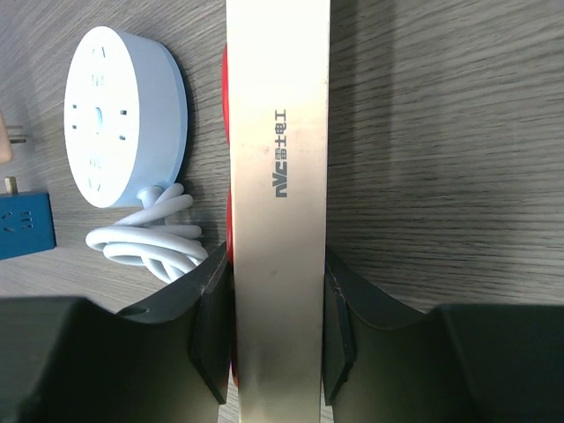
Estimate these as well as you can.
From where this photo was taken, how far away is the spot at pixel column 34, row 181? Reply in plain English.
The depth is 36.5 cm.
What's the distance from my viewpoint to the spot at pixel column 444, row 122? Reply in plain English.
It's roughly 11.5 cm from the lens.
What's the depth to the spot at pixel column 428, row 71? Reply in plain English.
Maybe 11.5 cm.
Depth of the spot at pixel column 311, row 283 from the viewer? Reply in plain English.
It's roughly 10.7 cm from the lens.
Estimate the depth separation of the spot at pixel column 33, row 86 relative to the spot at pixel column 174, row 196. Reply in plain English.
Looks like 14.0 cm.
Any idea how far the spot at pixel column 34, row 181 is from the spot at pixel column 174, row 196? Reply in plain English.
~27.4 cm
